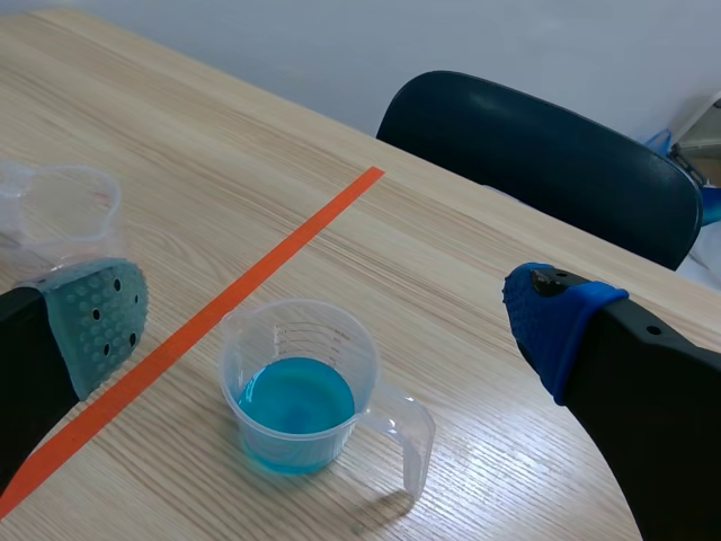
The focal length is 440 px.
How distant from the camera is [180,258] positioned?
408 millimetres

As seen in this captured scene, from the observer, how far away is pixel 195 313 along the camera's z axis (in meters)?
0.369

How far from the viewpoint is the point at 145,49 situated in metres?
0.687

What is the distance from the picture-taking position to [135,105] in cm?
57.3

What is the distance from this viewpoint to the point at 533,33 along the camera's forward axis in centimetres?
121.6

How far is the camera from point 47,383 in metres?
0.082

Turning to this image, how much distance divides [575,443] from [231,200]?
398 millimetres

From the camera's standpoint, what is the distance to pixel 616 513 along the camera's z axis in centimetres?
31.0

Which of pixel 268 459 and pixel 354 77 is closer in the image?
pixel 268 459

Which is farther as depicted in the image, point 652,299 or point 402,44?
point 402,44

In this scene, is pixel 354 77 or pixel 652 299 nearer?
pixel 652 299

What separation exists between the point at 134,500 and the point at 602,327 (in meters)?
0.295

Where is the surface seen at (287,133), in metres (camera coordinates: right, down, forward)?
(-0.105, -0.179, 0.585)

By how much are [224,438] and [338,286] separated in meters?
0.167

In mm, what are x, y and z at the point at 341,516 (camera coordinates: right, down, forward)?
(-16, 160, 281)

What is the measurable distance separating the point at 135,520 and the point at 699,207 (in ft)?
2.157

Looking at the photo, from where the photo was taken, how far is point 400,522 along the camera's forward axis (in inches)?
11.22

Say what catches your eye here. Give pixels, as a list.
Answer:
- blue beaker (299, 389)
